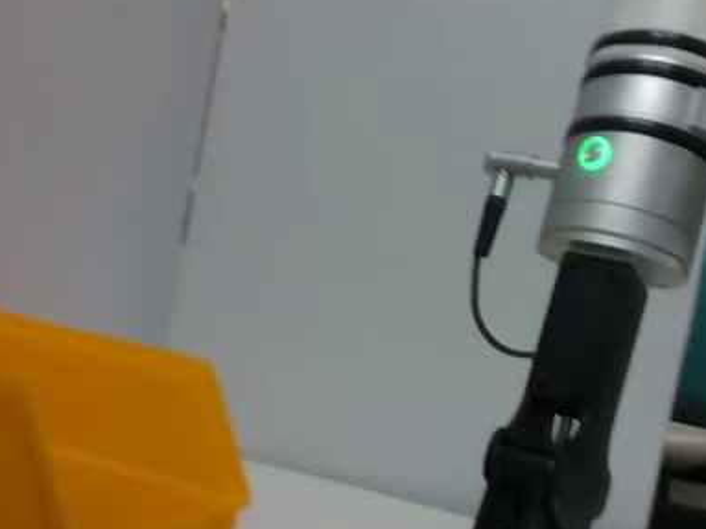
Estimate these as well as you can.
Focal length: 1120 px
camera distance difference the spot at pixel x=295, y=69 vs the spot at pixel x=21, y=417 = 45.7 centimeters
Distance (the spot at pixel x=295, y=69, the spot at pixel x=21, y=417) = 50.9 centimeters
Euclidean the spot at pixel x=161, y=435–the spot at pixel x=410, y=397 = 33.4 centimeters
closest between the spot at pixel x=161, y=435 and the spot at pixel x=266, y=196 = the spot at pixel x=161, y=435
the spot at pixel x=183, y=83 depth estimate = 85.5 centimeters
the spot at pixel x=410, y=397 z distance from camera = 84.6 centimeters
